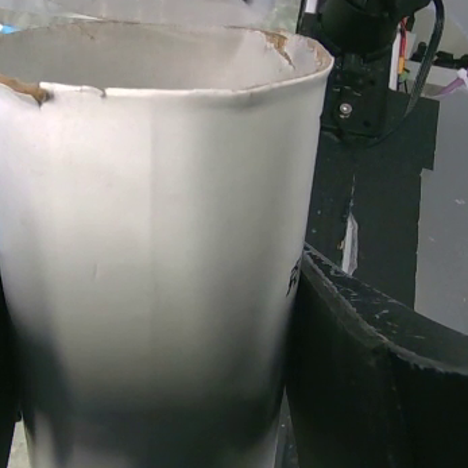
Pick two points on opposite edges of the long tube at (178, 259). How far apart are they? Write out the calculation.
Physical span ≈ 5.8 cm
Edges: (0, 259), (300, 259)
Span in pixels = 300 - 0 = 300 px
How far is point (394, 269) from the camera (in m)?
0.39
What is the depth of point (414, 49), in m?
0.47
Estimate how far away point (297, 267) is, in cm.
10.8
